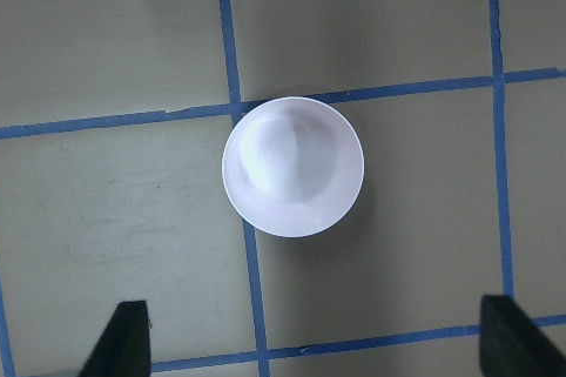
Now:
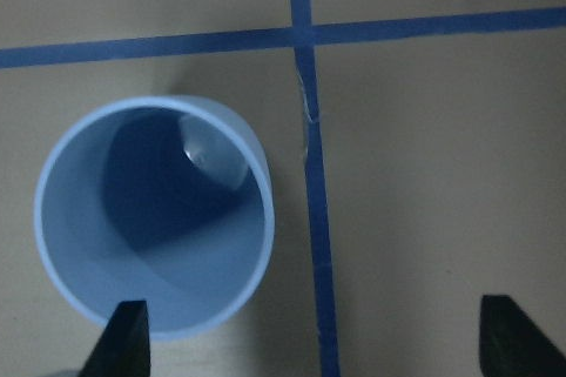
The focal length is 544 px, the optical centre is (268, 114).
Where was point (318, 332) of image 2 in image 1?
[221, 16]
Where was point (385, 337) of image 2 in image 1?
[261, 17]
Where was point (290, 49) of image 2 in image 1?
out of view
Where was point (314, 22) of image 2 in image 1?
out of view
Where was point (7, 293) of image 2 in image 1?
out of view
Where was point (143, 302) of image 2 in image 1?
on the gripper
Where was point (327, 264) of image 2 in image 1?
out of view
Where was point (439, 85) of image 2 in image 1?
out of view
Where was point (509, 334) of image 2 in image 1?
on the gripper
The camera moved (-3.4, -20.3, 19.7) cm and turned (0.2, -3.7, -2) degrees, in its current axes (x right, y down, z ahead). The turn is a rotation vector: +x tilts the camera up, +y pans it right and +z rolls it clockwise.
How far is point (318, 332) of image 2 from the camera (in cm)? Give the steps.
Match in image 1: (221, 16)
Lens distortion: small
With the camera's turn undone = (221, 16) rotated by (-0.2, 3.7, 2) degrees = (260, 17)
Shift in y = 17 - 332 = -315 px
Pixels from centre = 17 - 114 = -97 px
Depth = (focal length · move down - pixels from centre · move ahead) / shift = (544 · (-20.3) - (-97) · 19.7) / (-315) = (-11043.2 - (-1910.9)) / (-315) = -9132.3 / (-315) = 29.0 cm
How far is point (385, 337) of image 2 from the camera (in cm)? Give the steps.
Match in image 1: (261, 17)
Lens distortion: small
With the camera's turn undone = (261, 17) rotated by (-0.2, 3.7, 2) degrees = (300, 19)
Shift in y = 19 - 337 = -318 px
Pixels from centre = 19 - 114 = -95 px
Depth = (focal length · move down - pixels from centre · move ahead) / shift = (544 · (-20.3) - (-95) · 19.7) / (-318) = (-11043.2 - (-1871.5)) / (-318) = -9171.7 / (-318) = 28.8 cm
